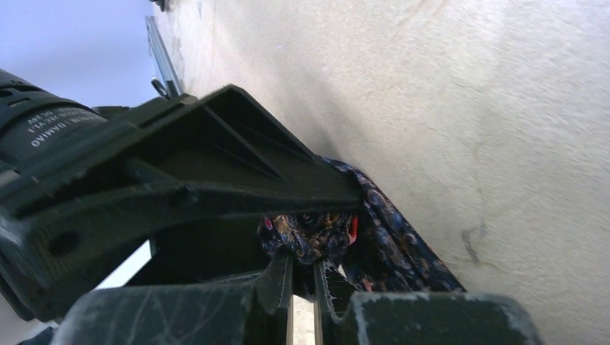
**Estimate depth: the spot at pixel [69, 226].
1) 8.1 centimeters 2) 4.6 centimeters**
1

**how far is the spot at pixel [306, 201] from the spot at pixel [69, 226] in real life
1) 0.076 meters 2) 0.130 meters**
1

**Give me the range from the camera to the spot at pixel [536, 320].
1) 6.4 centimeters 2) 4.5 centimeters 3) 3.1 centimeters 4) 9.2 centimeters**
4

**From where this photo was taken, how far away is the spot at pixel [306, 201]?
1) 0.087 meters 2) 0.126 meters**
2

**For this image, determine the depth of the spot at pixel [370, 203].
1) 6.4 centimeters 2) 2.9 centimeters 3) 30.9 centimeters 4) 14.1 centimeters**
4

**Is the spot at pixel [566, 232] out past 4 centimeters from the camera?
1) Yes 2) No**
1

